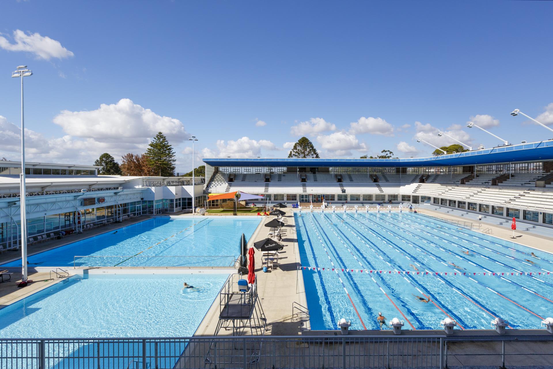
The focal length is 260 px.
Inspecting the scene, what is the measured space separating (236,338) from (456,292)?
420 inches

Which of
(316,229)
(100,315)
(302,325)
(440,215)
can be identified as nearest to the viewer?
(302,325)

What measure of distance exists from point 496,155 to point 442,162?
412 inches

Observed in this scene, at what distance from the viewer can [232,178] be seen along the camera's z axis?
4538 centimetres

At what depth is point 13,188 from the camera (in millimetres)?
16969

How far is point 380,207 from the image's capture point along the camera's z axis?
121 feet

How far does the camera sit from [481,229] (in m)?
22.7

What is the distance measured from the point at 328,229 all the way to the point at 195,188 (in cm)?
1945

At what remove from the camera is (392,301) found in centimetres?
1060

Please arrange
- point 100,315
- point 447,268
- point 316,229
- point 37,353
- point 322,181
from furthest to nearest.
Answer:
point 322,181
point 316,229
point 447,268
point 100,315
point 37,353

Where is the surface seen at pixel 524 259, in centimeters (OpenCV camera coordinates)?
(1456, 439, 1527)

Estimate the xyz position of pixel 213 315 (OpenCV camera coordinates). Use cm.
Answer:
(-203, 423, 839)

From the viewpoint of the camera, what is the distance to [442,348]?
5.12 meters

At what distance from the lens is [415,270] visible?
13.9 m

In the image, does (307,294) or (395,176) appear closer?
(307,294)

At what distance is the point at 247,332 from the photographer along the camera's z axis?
7.13m

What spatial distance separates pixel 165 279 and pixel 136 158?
58.4 metres

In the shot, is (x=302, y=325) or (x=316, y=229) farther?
(x=316, y=229)

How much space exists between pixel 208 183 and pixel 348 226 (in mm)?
25236

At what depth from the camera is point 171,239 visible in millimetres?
20625

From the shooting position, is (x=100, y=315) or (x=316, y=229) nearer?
(x=100, y=315)

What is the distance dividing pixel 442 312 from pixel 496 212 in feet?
80.9

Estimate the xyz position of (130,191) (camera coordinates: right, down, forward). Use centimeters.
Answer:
(-1563, 79, 2794)
